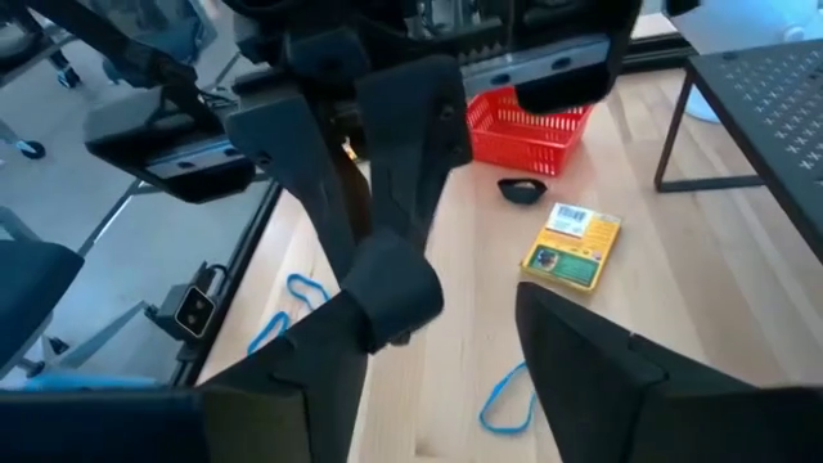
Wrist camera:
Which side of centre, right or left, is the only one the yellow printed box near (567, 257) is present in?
right
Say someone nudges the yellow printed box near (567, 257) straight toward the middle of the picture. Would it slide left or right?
left
